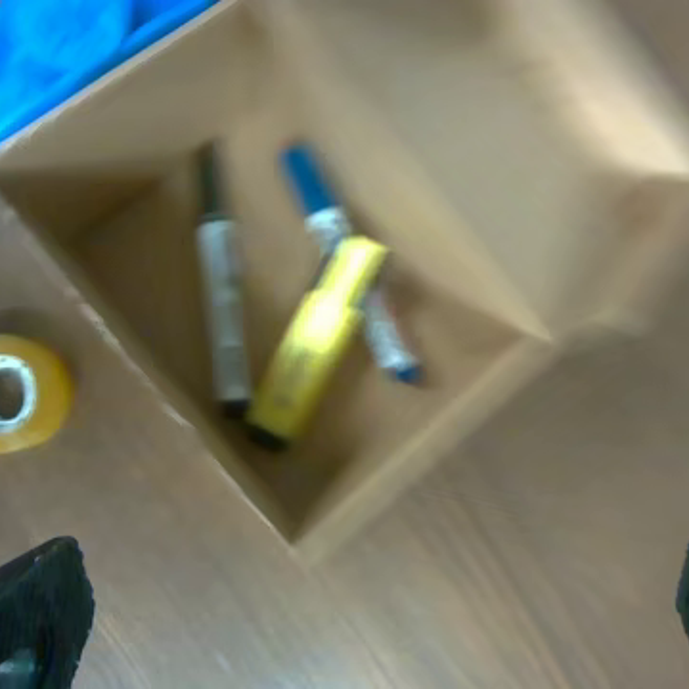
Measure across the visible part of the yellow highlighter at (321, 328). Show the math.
Physical size ≈ 12.1 cm
Endpoints: (260, 443), (370, 239)
Size in the image = √((370 - 260)² + (443 - 239)²) = 232 px
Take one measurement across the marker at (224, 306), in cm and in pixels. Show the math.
Physical size ≈ 14.8 cm
Endpoints: (206, 147), (237, 417)
Size in the image = √((237 - 206)² + (417 - 147)²) = 272 px
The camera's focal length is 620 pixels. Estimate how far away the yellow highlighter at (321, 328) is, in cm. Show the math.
Depth = focal length × physical size / size in the image = 620 × 12.1 / 232 = 32.3 cm
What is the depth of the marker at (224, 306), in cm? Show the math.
Depth = focal length × physical size / size in the image = 620 × 14.8 / 272 = 33.7 cm
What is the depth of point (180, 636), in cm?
32.0
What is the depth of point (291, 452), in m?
0.333
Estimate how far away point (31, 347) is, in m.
0.308
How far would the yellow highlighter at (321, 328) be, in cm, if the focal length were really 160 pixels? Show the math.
Depth = focal length × physical size / size in the image = 160 × 12.1 / 232 = 8.3 cm
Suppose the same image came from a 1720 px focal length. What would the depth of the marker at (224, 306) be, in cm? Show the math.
Depth = focal length × physical size / size in the image = 1720 × 14.8 / 272 = 93.6 cm
